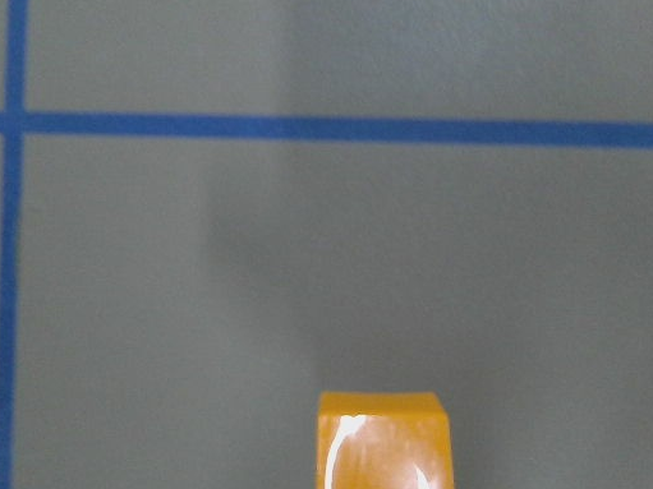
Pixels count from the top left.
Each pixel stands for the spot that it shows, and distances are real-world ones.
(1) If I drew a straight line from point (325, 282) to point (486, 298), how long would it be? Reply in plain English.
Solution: The distance separating point (325, 282) and point (486, 298) is roughly 6.6 cm.
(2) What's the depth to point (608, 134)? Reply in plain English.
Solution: The camera sees point (608, 134) at a depth of 23.4 cm.
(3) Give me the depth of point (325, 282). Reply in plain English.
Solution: Relative to the camera, point (325, 282) sits at a depth of 24.8 cm.
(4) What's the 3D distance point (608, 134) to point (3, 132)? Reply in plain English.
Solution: The 3D distance between point (608, 134) and point (3, 132) comes to 25.9 cm.
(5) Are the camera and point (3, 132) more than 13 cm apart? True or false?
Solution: true
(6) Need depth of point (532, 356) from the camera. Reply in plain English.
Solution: In this image, the depth of point (532, 356) is roughly 23.6 cm.
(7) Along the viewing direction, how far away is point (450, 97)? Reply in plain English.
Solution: The z-distance from the camera to point (450, 97) is 24.2 cm.
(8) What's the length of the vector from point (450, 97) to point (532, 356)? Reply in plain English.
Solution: Straight-line distance, point (450, 97) to point (532, 356): 11.0 cm.
